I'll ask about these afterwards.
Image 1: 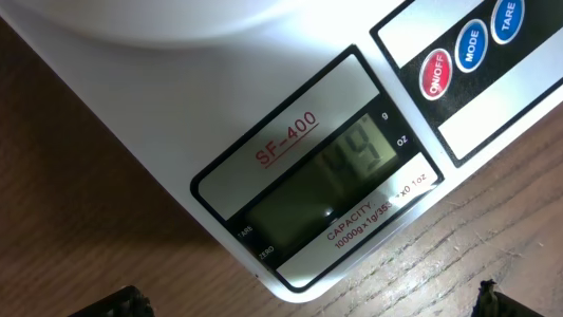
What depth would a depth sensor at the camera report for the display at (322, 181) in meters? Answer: 0.113 metres
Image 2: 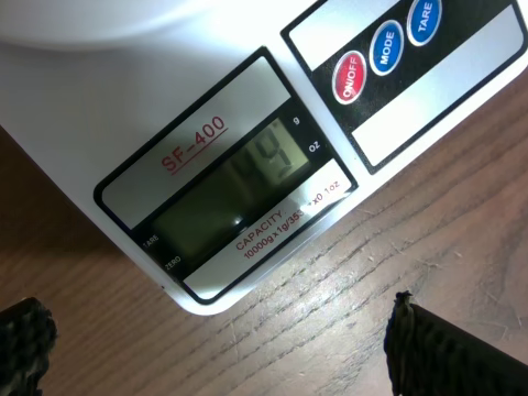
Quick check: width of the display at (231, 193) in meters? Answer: 0.020 metres
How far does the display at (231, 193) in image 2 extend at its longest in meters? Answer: 0.051 metres
